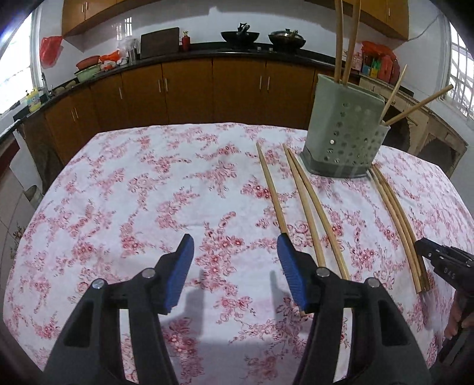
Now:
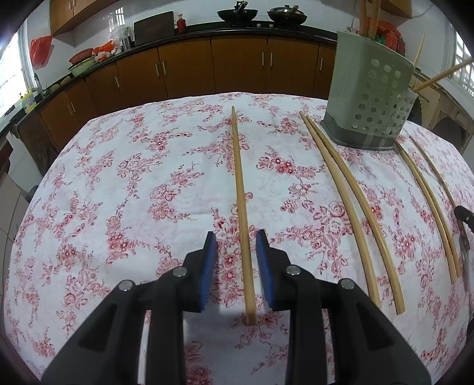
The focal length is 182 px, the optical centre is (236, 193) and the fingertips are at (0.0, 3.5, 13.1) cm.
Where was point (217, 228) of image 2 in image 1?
[207, 237]
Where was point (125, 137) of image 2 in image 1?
[134, 157]
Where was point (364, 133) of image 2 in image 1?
[335, 164]
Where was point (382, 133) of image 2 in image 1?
[353, 163]
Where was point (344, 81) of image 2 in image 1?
[319, 120]
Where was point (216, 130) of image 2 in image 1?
[211, 159]
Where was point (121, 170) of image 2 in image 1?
[131, 186]
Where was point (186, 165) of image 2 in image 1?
[186, 187]
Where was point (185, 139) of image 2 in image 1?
[185, 164]
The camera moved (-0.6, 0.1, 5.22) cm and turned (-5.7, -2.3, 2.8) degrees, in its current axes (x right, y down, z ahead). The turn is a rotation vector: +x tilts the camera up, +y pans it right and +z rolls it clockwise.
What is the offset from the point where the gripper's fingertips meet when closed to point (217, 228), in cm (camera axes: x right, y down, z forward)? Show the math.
Same point in image 1: (207, 237)
Lens distortion: small
Without the rotation = (207, 237) rotated by (5.7, 2.3, -2.8) degrees = (217, 219)
Shift in y = 219 − 228 = -9 px, too small to triangulate
Depth by eye ≈ 13.8 cm
Right of the camera = (x − centre x) × depth ÷ focal length = (217 − 236) × 13.8 ÷ 182 = -1.4 cm
Down from the camera = (y − centre y) × depth ÷ focal length = (228 − 193) × 13.8 ÷ 182 = 2.7 cm
From the fingertips = (right, down, depth) − fingertips = (-1.4, 2.7, 13.8) − (0.0, 3.5, 13.1) = (-1.4, -0.8, 0.7) cm
Between the fingers? maybe
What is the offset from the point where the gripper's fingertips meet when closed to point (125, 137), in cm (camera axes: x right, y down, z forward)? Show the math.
Same point in image 1: (134, 157)
Lens distortion: too large to triangulate
Depth by eye ≈ 23.1 cm
Right of the camera ≈ -16.9 cm
Down from the camera ≈ -8.5 cm
From the fingertips = (right, down, depth) − fingertips = (-16.9, -8.5, 23.1) − (0.0, 3.5, 13.1) = (-16.9, -12.0, 10.0) cm
Between the fingers? no
